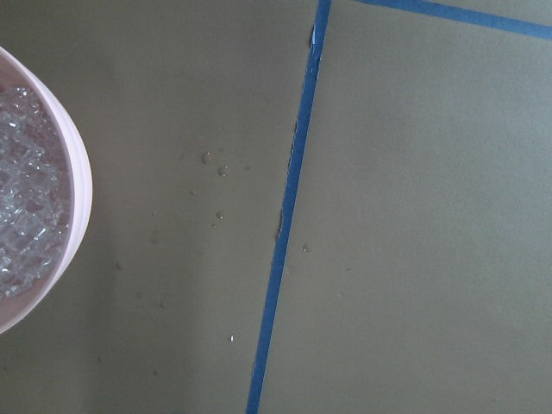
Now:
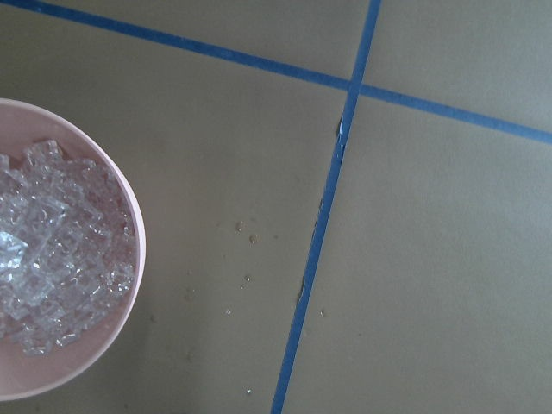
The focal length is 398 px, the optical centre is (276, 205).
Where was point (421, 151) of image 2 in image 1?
[408, 58]
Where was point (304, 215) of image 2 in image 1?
[278, 140]
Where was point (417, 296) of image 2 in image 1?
[410, 224]
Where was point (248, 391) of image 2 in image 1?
[230, 337]
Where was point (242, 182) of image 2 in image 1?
[205, 107]
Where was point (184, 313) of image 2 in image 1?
[152, 258]
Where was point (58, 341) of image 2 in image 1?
[9, 292]
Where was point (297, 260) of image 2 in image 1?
[274, 193]
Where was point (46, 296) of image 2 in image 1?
out of view
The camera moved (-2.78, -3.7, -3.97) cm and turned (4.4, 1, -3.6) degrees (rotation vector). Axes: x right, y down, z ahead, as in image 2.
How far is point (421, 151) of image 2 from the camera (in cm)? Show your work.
Match in image 1: (408, 58)
Lens distortion: small
Corrected for the turn = (408, 58) rotated by (-4.4, -1, 3.6) degrees = (405, 101)
Parallax in y = 101 - 151 = -50 px
Pixels from centre = 101 - 205 = -104 px
Depth = (focal length × move down - pixels from centre × move ahead) / parallax = (398 × (-3.7) - (-104) × (-3.97)) / (-50) = (-1472.6 - 412.88) / (-50) = -1885.48 / (-50) = 37.7 cm
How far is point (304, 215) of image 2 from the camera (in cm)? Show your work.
Match in image 1: (278, 140)
Lens distortion: small
Corrected for the turn = (278, 140) rotated by (-4.4, -1, 3.6) degrees = (274, 171)
Parallax in y = 171 - 215 = -44 px
Pixels from centre = 171 - 205 = -34 px
Depth = (focal length × move down - pixels from centre × move ahead) / parallax = (398 × (-3.7) - (-34) × (-3.97)) / (-44) = (-1472.6 - 134.98) / (-44) = -1607.58 / (-44) = 36.5 cm
